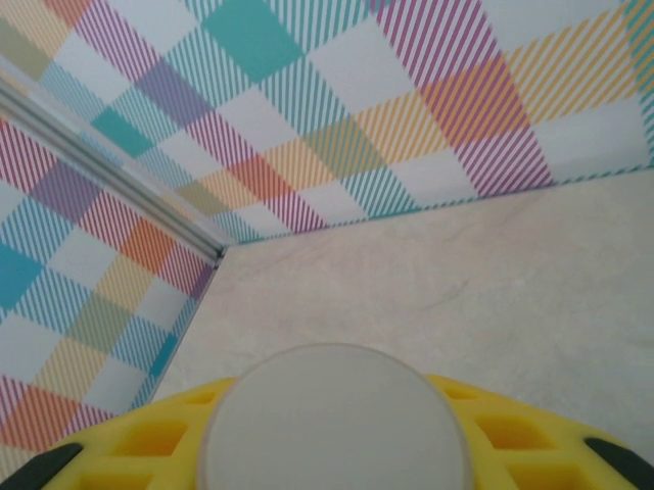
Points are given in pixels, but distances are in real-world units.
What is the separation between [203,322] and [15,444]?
333 mm

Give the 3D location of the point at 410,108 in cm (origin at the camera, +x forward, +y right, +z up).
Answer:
(44.3, 9.7, 15.2)

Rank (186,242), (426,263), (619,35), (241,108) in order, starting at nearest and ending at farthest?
(619,35) → (426,263) → (241,108) → (186,242)

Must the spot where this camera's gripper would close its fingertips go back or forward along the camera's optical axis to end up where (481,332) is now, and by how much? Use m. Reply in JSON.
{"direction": "forward", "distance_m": 0.306}

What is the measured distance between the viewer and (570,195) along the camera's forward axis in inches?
16.71

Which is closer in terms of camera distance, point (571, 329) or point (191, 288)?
point (571, 329)

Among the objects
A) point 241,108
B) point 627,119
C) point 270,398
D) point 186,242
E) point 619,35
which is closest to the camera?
point 270,398

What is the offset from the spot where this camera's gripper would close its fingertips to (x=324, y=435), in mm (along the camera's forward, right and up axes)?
(-32, -1, 6)

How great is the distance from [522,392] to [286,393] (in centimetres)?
34.4

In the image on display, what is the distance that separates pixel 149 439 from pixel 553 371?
1.177ft

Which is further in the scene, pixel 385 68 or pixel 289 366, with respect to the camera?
pixel 385 68

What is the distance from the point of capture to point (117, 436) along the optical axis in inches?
2.59

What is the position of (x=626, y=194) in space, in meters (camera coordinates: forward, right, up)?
(0.387, 0.296, 0.051)

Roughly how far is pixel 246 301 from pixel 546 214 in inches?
18.61

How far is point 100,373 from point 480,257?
0.679m

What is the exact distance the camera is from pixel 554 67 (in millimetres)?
355

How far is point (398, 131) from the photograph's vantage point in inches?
18.67

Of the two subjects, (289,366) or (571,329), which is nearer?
(289,366)

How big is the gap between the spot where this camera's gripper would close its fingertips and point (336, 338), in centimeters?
43.0

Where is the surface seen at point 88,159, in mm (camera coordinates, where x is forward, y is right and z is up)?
(726, -426, 158)

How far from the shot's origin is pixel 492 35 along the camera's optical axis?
0.350 meters

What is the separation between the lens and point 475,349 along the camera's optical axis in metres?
0.393

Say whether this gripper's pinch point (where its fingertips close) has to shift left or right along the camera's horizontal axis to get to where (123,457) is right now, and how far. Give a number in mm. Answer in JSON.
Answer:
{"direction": "left", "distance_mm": 31}

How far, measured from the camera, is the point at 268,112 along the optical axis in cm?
51.7

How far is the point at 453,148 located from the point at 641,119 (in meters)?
0.174

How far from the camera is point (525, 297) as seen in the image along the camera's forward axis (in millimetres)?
391

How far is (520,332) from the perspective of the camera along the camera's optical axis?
0.375 metres
